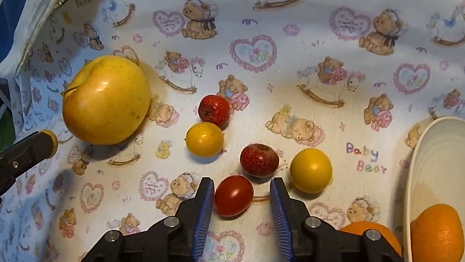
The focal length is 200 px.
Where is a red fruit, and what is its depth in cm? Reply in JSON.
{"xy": [259, 160], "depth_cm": 12.9}
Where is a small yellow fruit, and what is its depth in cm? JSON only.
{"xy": [311, 168], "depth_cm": 11.8}
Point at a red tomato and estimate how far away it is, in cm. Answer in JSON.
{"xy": [233, 196], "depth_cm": 12.0}
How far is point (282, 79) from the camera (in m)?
0.156
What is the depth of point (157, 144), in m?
0.172
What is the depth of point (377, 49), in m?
0.111
